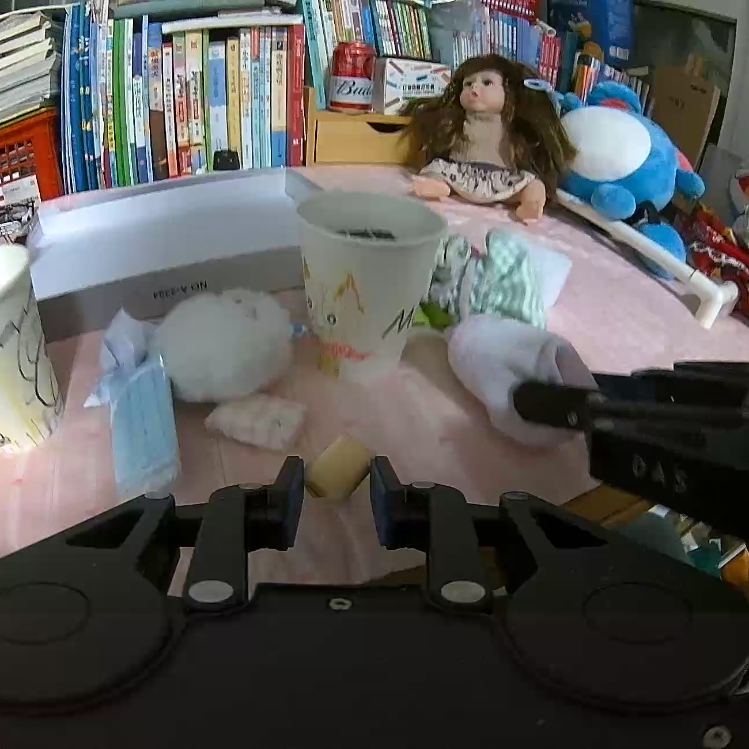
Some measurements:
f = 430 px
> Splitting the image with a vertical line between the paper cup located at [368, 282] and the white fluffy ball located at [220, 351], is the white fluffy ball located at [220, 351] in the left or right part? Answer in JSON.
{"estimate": "left"}
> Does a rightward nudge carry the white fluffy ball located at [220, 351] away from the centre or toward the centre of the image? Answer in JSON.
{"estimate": "toward the centre"}
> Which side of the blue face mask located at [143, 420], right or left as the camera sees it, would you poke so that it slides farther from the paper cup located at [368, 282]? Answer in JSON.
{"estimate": "right"}
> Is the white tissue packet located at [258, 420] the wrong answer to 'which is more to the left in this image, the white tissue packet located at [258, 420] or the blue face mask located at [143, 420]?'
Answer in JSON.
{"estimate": "yes"}
